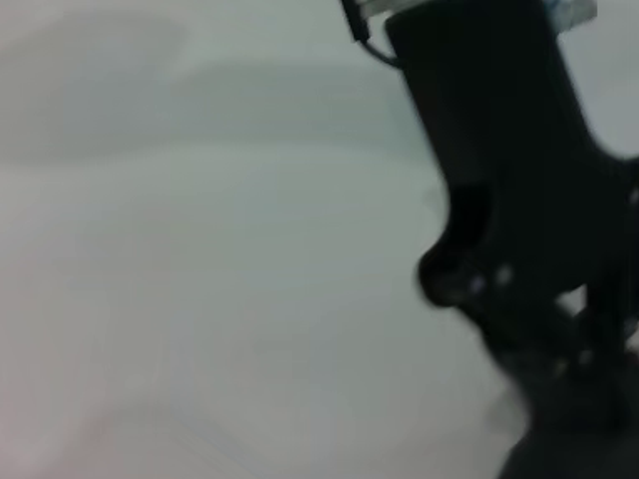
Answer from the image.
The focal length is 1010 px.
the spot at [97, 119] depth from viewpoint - 0.49 m
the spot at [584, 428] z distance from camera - 0.28 m
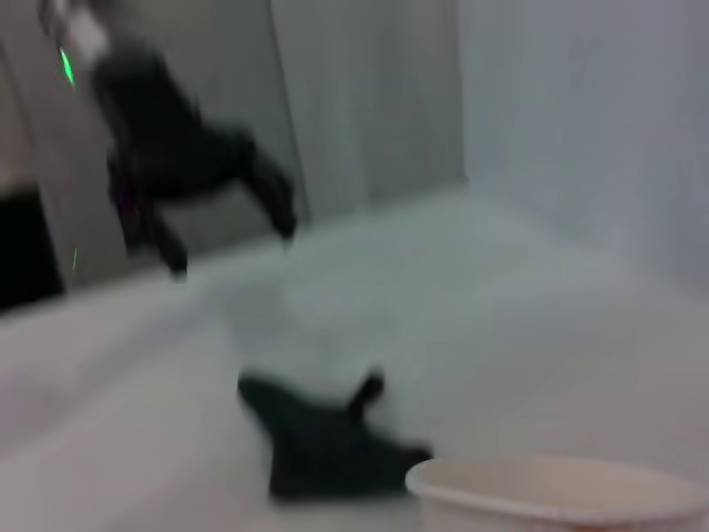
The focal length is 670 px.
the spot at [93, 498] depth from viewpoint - 0.41 m
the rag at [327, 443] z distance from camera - 0.40 m
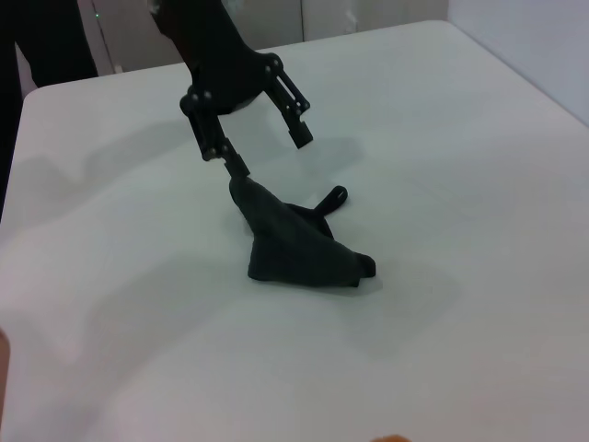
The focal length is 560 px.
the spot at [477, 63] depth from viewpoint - 0.71 m
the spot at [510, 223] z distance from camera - 0.48 m
